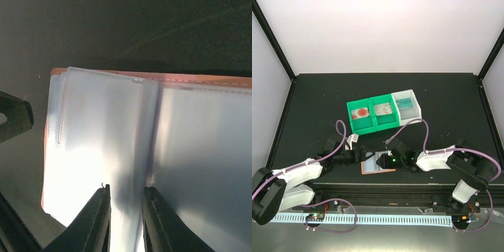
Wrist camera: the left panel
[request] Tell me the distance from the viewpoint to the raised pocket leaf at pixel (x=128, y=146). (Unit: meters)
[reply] The raised pocket leaf at pixel (x=128, y=146) sits about 0.092 m away.
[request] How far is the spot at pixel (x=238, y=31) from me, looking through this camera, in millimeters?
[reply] Somewhere near 74 mm.
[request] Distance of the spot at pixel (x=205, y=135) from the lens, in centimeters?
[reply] 7.5 cm from the camera.
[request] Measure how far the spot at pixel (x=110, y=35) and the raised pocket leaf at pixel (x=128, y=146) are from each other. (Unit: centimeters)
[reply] Estimated: 6.3 cm.
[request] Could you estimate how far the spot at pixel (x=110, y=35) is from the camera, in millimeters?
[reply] It's roughly 112 mm from the lens.
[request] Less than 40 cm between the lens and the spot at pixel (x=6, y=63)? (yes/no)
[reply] Yes.
